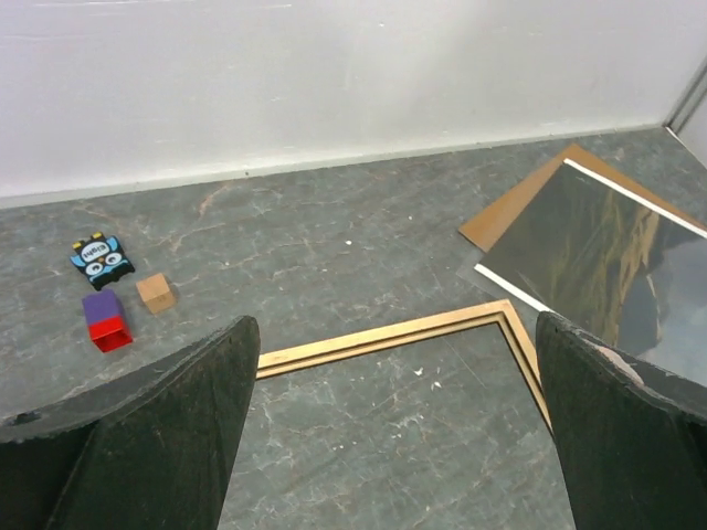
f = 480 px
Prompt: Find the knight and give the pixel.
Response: no knight in view

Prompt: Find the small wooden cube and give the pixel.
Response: <157, 292>

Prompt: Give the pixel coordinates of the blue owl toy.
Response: <102, 257>

